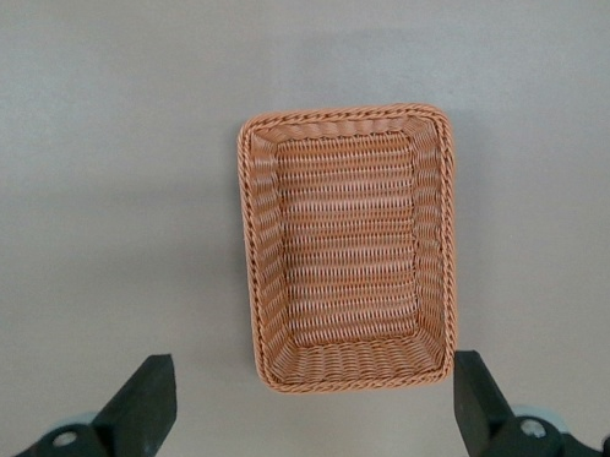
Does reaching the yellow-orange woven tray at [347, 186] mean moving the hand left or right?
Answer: Right.
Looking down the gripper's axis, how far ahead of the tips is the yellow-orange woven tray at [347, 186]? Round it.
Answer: 44cm.
